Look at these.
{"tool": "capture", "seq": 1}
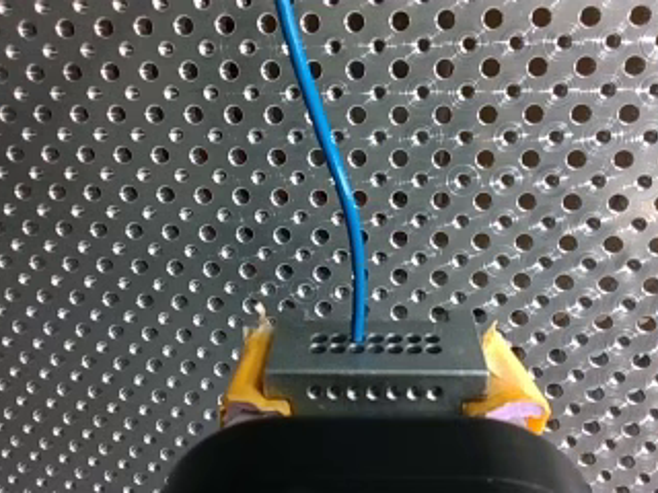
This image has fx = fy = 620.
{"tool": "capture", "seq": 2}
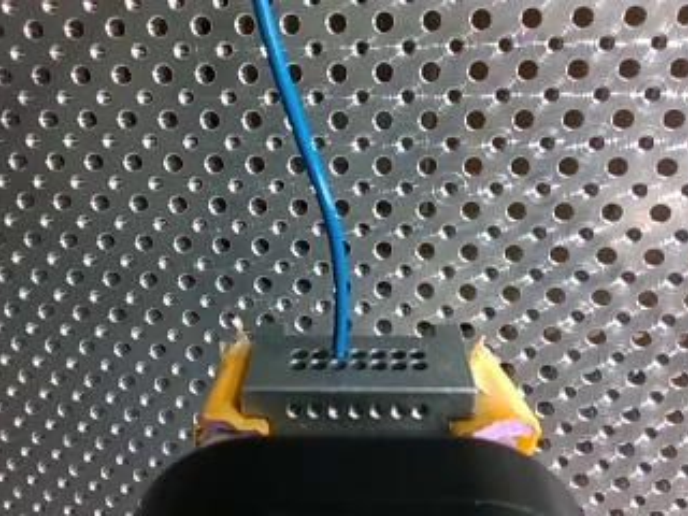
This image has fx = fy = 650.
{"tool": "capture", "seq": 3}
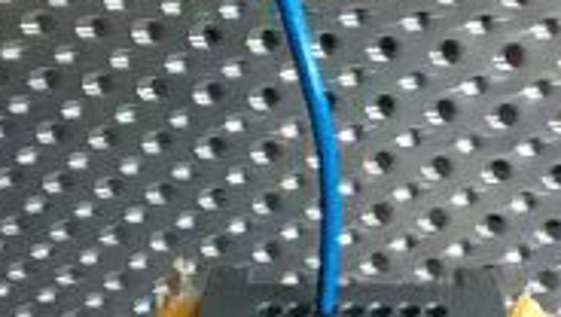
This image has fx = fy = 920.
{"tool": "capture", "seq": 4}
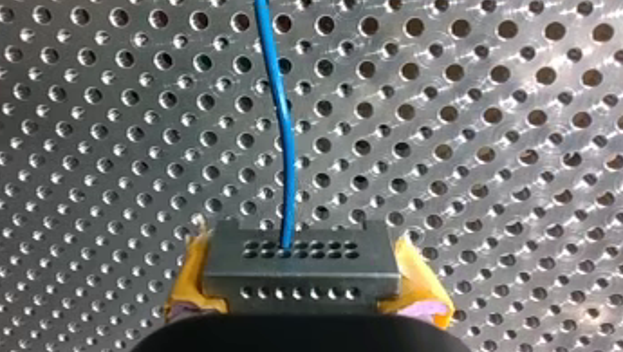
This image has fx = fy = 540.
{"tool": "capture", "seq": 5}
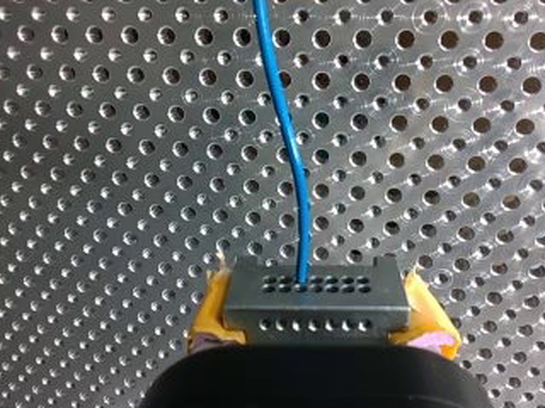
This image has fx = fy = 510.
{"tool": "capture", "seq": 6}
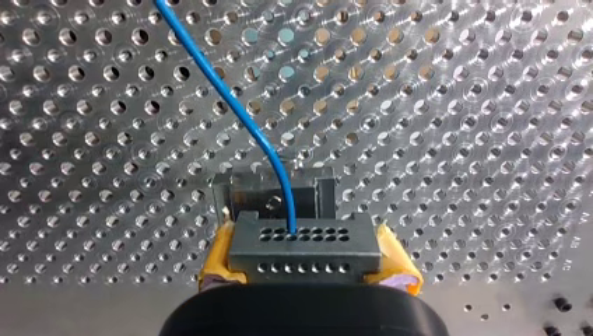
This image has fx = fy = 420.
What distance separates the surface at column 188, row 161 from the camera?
approximately 269mm
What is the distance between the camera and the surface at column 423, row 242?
approximately 300mm
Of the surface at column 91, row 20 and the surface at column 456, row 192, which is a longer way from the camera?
the surface at column 456, row 192
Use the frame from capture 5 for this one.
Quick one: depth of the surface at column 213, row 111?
approximately 288mm
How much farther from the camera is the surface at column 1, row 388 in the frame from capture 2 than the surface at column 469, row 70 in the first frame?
94mm
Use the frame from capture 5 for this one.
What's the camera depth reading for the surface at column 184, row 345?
approximately 355mm
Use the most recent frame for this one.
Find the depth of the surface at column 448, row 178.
approximately 276mm
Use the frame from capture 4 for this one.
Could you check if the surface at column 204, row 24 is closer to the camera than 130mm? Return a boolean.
false
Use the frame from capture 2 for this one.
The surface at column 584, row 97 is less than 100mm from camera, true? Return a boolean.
false
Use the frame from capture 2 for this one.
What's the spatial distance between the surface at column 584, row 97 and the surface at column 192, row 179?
approximately 179mm
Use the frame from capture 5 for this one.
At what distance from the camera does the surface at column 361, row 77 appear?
approximately 260mm
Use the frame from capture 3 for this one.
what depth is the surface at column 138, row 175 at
approximately 338mm
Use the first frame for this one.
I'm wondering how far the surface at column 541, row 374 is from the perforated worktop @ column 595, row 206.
approximately 93mm
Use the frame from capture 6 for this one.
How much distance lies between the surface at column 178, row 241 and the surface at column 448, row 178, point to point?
approximately 192mm
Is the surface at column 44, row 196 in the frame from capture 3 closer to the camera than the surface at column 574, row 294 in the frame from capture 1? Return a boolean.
false
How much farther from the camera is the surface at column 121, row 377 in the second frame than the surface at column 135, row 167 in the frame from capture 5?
46mm
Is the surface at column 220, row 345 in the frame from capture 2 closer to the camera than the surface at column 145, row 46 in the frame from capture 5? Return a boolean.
false
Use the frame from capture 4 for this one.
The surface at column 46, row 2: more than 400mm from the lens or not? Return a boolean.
false
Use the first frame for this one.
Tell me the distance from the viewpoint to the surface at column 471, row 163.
approximately 287mm
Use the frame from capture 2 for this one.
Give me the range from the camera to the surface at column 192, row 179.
approximately 311mm
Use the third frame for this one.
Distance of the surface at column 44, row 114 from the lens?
approximately 337mm
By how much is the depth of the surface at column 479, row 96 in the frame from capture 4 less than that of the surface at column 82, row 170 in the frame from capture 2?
57mm
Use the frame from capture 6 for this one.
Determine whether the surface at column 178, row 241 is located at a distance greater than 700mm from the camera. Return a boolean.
false
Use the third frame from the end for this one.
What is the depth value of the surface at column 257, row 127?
approximately 279mm
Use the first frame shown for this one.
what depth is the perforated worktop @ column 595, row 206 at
approximately 281mm
